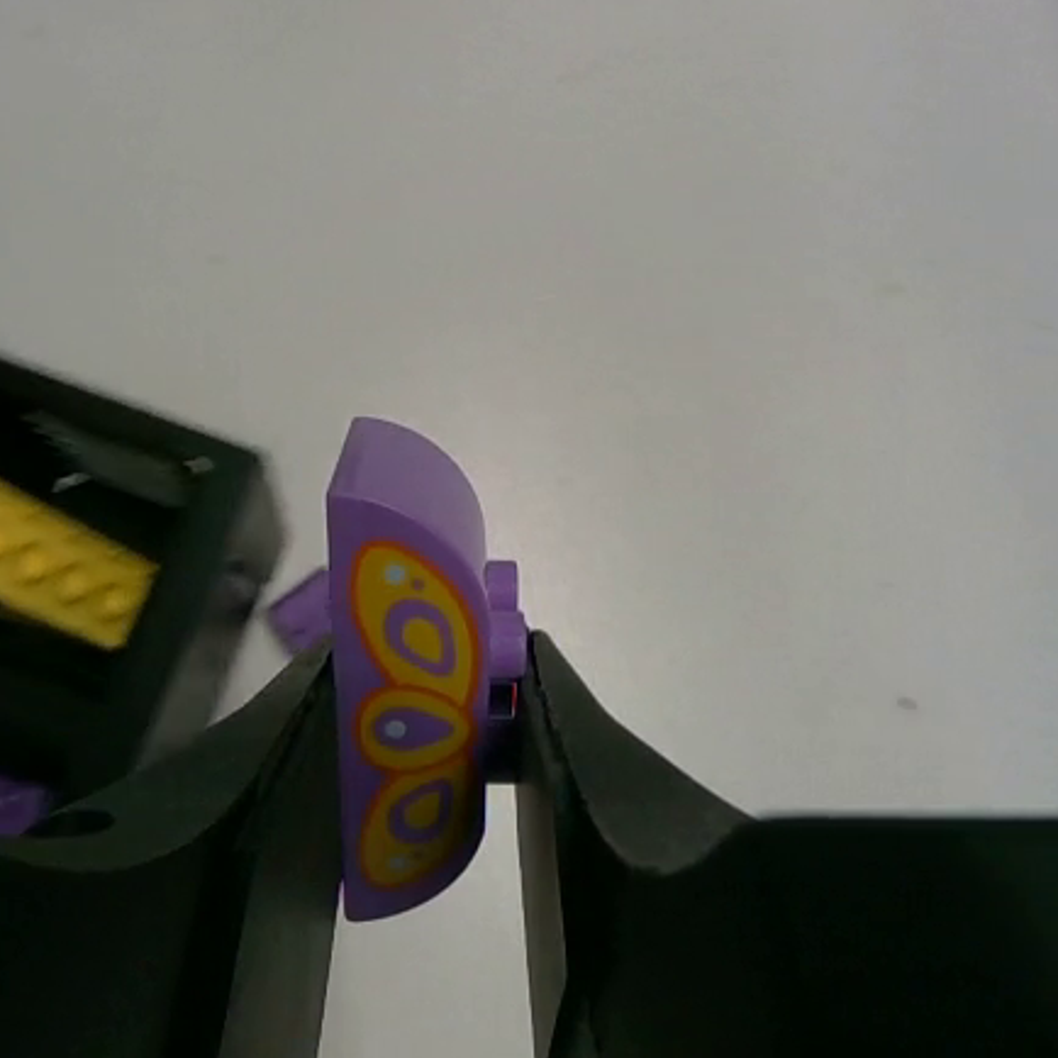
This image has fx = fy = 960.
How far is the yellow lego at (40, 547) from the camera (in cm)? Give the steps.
Actual span ~ 3.5 cm
Endpoints: (9, 610), (58, 512)
Span in pixels = sqrt((58 - 9)**2 + (610 - 512)**2) = 110 px
Distance = focal length * actual span / span in pixels = 960 * 3.5 / 110 = 30.5 cm
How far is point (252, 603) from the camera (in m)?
0.374
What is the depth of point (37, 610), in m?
0.308
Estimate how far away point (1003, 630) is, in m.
0.453
